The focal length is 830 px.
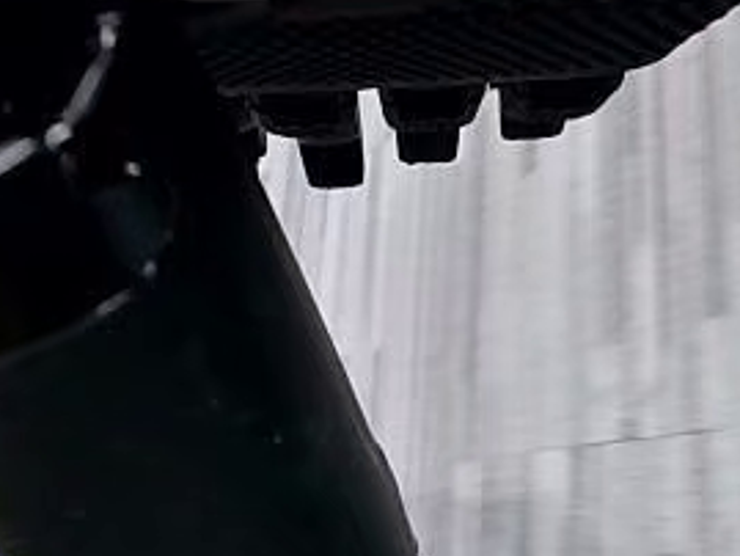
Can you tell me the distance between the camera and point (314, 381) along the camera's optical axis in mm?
72

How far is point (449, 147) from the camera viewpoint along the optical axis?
0.385ft

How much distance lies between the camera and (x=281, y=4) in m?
0.069

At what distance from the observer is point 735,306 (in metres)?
0.687

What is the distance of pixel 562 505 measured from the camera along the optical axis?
0.740 metres

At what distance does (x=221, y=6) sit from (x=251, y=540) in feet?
0.143

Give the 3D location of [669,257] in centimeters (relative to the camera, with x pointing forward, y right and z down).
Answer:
(75.1, 26.5, -1.6)

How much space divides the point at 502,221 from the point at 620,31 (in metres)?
0.872

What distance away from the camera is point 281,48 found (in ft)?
0.247

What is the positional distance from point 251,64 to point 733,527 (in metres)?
0.648

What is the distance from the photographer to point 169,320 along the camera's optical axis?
0.061 meters

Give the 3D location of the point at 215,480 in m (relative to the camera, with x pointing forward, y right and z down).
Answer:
(0.065, -0.012, 0.016)

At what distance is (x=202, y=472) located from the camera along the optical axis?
65 mm

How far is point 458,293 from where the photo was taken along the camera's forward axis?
0.943 meters

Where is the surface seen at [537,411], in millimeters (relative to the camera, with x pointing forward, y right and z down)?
(798, 163, 130)

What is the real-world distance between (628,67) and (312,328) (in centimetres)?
3.7

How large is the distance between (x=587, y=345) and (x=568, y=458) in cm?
10.8
